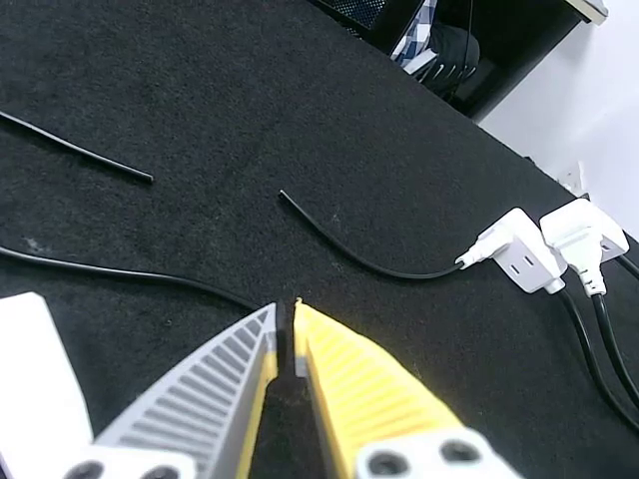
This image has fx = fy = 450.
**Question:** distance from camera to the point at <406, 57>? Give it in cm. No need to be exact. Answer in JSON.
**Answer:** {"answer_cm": 76}

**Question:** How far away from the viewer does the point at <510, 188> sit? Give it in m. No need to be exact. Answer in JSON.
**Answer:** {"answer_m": 0.36}

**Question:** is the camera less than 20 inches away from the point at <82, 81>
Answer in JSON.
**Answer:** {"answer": true}

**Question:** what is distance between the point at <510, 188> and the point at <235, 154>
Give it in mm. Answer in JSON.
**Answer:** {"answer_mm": 234}

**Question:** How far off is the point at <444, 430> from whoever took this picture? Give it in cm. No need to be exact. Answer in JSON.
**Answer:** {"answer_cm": 8}

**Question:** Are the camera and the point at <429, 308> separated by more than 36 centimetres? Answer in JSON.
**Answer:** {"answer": false}

